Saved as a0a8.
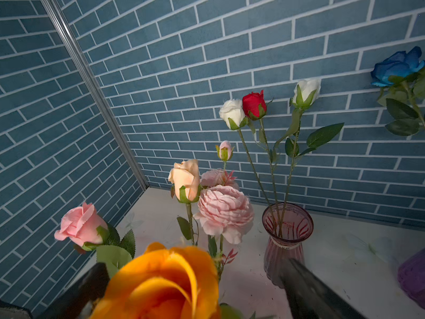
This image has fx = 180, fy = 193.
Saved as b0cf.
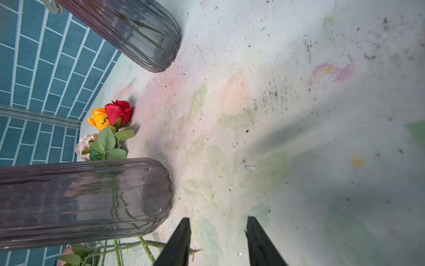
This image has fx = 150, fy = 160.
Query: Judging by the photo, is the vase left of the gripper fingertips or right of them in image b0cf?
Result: left
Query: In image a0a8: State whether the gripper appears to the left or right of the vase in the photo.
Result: left
